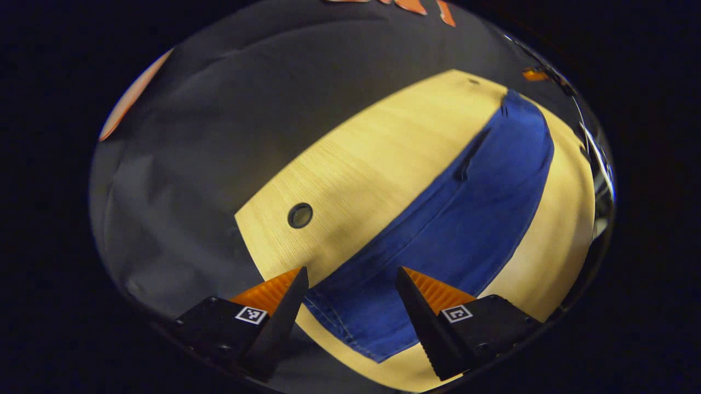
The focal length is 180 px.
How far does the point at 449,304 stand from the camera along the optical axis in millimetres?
77

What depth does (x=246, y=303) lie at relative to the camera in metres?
0.078
